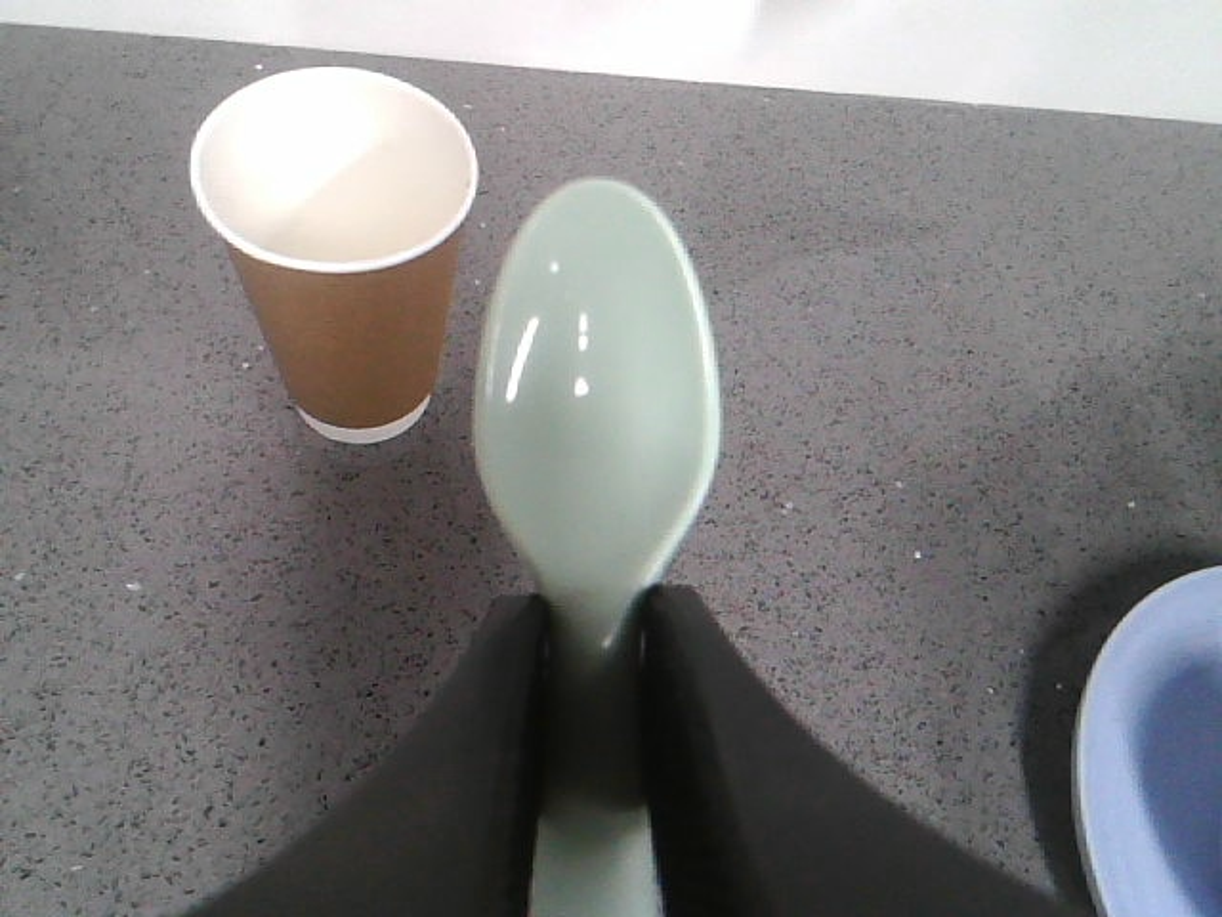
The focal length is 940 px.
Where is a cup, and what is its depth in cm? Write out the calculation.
Position in the image: (333, 172)
Edges: (287, 73), (435, 382)
Size in pixels = sqrt((435 - 287)^2 + (382 - 73)^2) = 343 px
Physical size: about 12.6 cm
Depth = focal length * physical size / size in pixels = 940 * 12.6 / 343 = 34.5 cm
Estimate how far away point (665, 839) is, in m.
0.100
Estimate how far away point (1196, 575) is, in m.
0.382
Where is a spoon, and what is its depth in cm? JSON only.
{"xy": [596, 381], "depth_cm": 12.5}
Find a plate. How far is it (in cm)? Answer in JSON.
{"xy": [1148, 740], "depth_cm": 36.2}
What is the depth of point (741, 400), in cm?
43.9
